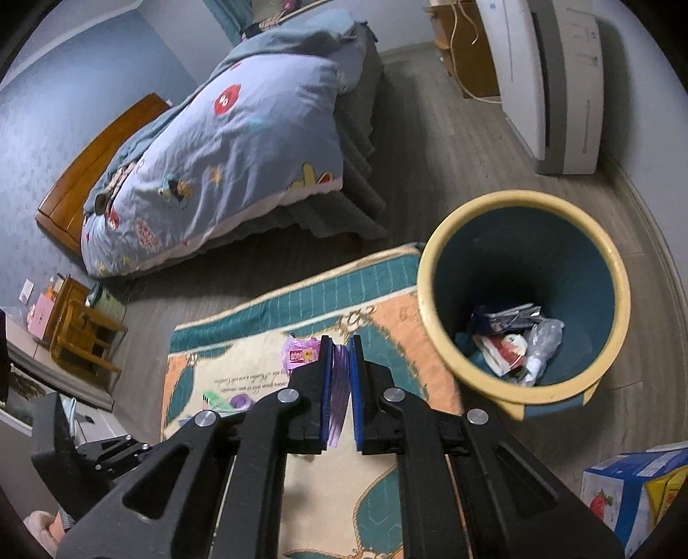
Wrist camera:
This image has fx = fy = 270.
Prompt: Given the blue quilt seen at (224, 163) and the yellow-rimmed teal bin seen at (434, 267), return the one closer to the camera.
Response: the yellow-rimmed teal bin

Prompt: I'd like the distance from the camera to the point at (140, 322). I need it in cm.
Response: 110.0 centimeters

Prompt: More than 20 centimeters between the camera and the point at (359, 329)?
Response: yep

Prompt: farther from camera: the point at (260, 71) or the point at (498, 206)?
Response: the point at (260, 71)

Prompt: Depth reading at the point at (127, 262)? I need it in cm.
Response: 96.8 centimeters

